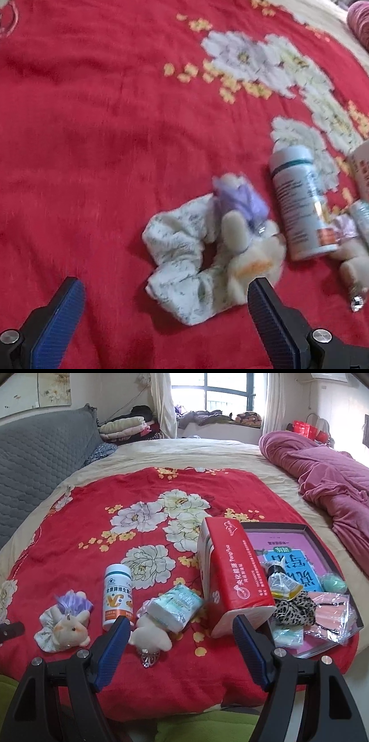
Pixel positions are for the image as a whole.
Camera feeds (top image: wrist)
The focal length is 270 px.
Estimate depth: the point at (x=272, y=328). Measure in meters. Around 0.085 meters.
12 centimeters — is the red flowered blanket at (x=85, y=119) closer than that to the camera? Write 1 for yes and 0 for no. 0
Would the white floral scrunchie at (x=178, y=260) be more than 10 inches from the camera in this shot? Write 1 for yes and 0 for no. 0
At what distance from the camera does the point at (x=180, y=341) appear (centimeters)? Around 16.4 centimeters.
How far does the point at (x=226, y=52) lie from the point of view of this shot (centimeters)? Around 38.4 centimeters.
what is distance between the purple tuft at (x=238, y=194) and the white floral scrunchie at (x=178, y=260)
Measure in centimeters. Around 6.3 centimeters.
